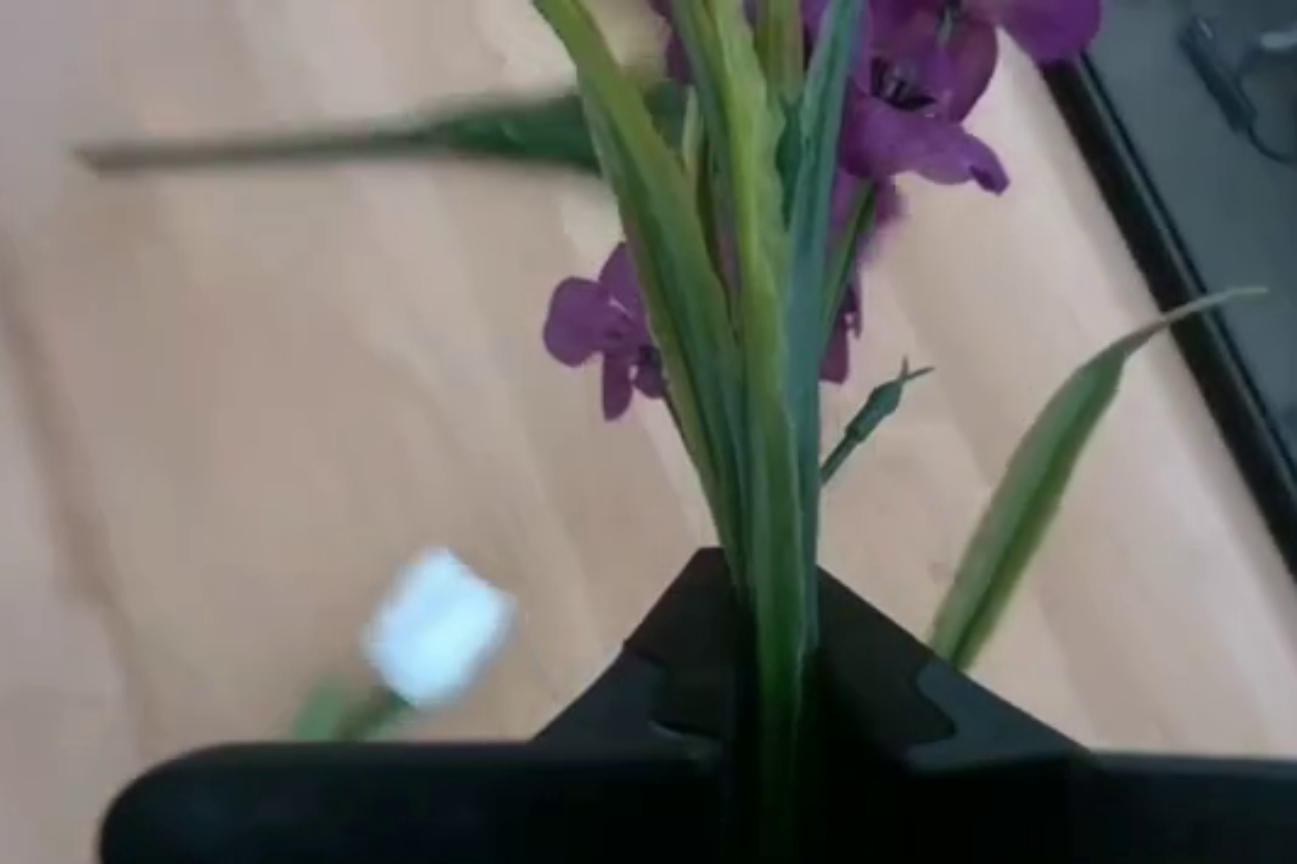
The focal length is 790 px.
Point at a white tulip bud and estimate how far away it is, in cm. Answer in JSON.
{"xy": [441, 624], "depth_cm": 24.5}
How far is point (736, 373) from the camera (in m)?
0.094
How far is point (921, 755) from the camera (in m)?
0.056
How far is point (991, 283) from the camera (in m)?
0.393
